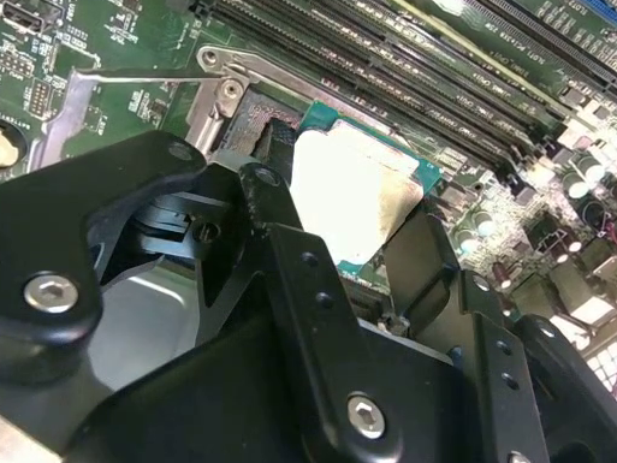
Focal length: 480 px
1. Is the cpu cover at (61, 123) further back in the scene than the surface at (439, 75)?
no
2. How far off is the cpu cover at (61, 123) from the surface at (277, 130)?
About 6.3 centimetres, straight-line.
3. What is the Euclidean distance between the surface at (350, 150) and the surface at (113, 255)?
Just about 7.0 centimetres.
4. Which lies at the greater depth: the surface at (350, 150) or the surface at (297, 355)?
That's the surface at (350, 150).
5. Camera-to-surface at (334, 343) range?
Its depth is about 7.2 centimetres.
